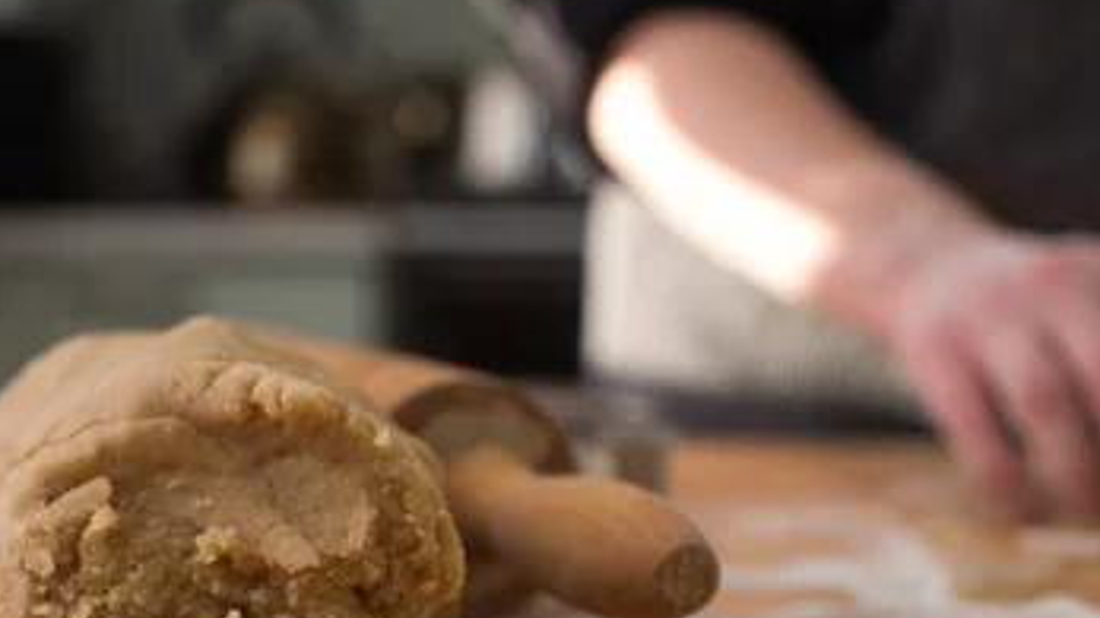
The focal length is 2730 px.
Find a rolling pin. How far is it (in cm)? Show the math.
Pixel: (530, 492)
Endpoints: (245, 328), (689, 613)
Span in pixels = sqrt((689 - 245)**2 + (613 - 328)**2) = 528 px
True span ~ 13.6 cm
Distance from the camera = focal length * true span / span in pixels = 2730 * 13.6 / 528 = 70.3 cm
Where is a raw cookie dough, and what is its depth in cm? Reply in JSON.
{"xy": [194, 572], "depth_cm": 64.4}
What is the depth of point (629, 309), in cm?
127.5
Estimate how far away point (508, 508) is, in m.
0.702
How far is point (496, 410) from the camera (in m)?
0.770
